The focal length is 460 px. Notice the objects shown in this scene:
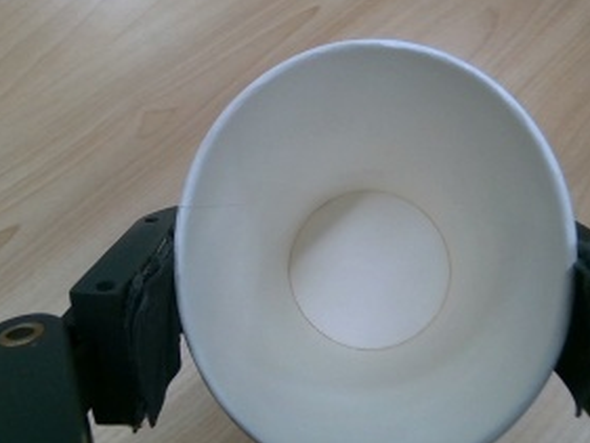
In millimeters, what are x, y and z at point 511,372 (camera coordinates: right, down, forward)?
(39, 27, 81)

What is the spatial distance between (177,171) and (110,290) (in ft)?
0.460

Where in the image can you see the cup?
(374, 261)

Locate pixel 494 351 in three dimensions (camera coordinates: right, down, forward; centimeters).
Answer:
(3.9, 2.5, 8.8)

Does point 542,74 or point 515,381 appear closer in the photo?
point 515,381

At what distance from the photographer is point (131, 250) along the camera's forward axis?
0.081 m

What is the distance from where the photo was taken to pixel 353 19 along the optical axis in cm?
23.5

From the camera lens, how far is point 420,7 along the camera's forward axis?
0.786ft

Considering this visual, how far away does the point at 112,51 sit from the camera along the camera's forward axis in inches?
8.77

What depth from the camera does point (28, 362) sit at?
0.201ft

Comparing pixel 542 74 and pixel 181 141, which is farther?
pixel 542 74

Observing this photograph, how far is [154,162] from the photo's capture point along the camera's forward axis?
0.206m

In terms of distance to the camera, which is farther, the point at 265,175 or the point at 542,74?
the point at 542,74

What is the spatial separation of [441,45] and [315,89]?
0.554 feet

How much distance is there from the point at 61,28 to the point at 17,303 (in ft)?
0.440

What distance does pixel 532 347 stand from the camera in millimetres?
81

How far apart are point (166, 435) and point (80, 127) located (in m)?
0.139

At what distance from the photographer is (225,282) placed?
0.095 m
